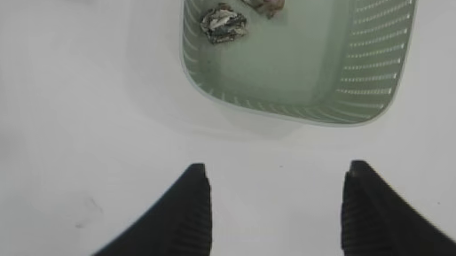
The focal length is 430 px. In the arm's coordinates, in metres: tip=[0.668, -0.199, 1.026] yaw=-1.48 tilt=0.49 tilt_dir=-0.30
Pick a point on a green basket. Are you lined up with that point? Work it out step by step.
Green basket: pixel (393, 3)
Going straight down, the gripper lands at: (210, 121)
Error right in the image ≈ 0.135 m
Error up in the image ≈ 0.092 m
Image right, in the arm's axes = (cos(yaw), sin(yaw)) = (cos(-1.48), sin(-1.48)) = (0.091, -0.996)
Image up, in the arm's axes = (-sin(yaw), cos(yaw)) = (0.996, 0.091)
Move = error right × image right + error up × image up = 0.135 × (0.091, -0.996) + 0.092 × (0.996, 0.091) = (0.104, -0.126) m
Goal = tip + move = (0.668, -0.199) + (0.104, -0.126) = (0.772, -0.325) m
Distance to move = √(0.104² + (-0.126)²) = 0.163 m
Lined up (within 0.02 m)? 0.163 ≥ 0.02, so no
